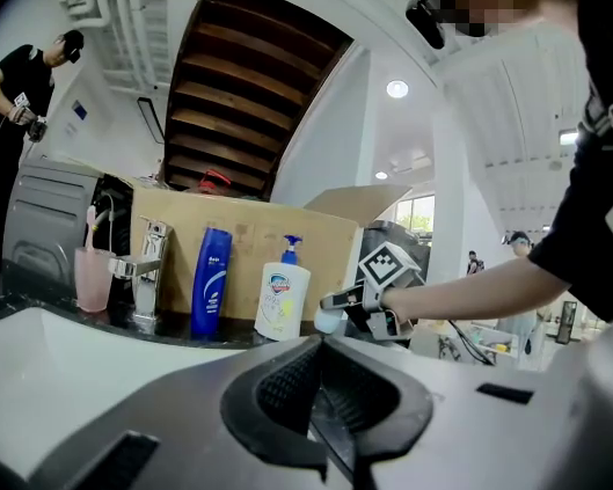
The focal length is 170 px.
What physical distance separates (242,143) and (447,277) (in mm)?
2340

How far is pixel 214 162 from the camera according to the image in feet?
6.569

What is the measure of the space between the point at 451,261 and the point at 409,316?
1126 millimetres

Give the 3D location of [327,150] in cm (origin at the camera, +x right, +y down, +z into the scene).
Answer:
(14.2, -69.0, 117.5)

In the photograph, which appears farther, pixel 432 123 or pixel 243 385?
pixel 432 123

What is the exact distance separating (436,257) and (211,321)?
1.397 m

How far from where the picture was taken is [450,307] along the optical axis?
208 millimetres

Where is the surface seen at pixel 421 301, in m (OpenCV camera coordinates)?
(0.182, 0.091, 0.237)

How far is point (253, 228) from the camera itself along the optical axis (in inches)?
13.98

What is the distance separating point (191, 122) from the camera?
143.3 cm

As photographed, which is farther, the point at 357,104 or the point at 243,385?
the point at 357,104

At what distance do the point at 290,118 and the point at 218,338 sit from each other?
2.017 m

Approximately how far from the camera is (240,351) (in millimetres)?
260

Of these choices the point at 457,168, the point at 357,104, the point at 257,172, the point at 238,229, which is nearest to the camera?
the point at 238,229

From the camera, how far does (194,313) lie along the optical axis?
0.264 m

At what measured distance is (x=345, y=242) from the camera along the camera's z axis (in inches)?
17.54

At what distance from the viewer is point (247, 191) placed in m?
2.424
